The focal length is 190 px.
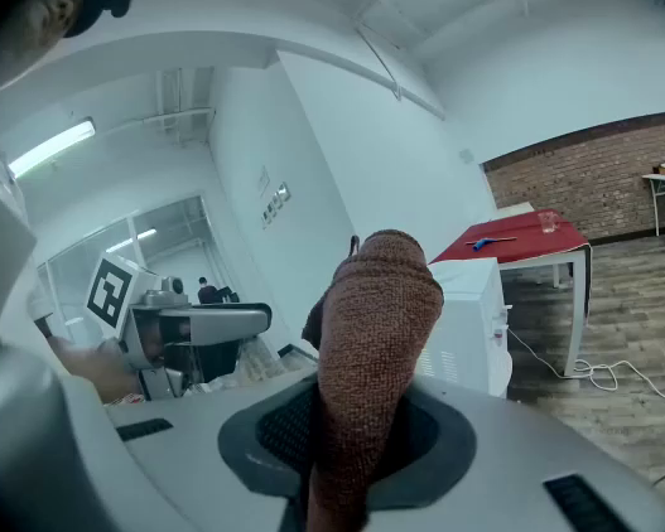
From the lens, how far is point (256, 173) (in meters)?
1.27

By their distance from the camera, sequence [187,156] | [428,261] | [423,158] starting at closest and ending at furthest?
[428,261]
[423,158]
[187,156]

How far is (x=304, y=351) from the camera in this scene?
6.752 ft

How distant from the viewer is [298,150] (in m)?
0.82

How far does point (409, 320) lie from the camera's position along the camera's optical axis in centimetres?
6.9

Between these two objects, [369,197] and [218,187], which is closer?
[369,197]

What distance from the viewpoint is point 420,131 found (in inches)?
52.53

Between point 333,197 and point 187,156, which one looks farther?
point 187,156

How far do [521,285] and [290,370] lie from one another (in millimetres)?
2641

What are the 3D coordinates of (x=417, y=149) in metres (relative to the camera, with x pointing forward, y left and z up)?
(1.206, -0.607, 0.874)

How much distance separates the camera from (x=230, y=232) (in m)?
2.25

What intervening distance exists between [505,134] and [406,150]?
1757mm

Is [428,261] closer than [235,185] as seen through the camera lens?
Yes

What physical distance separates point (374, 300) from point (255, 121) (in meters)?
1.46

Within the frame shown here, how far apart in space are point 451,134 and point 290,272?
2.61 m

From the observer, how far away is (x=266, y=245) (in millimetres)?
1608

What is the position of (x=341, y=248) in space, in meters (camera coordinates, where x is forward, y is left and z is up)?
(0.850, -0.039, 0.077)

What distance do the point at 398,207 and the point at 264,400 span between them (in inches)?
39.80

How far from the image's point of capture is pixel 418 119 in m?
1.38

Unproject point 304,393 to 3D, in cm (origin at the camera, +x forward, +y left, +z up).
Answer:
(7.1, 1.3, -5.4)

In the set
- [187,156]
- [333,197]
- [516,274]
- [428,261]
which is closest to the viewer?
[333,197]

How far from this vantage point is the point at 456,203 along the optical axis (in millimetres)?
1450

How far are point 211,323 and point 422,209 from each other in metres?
1.20
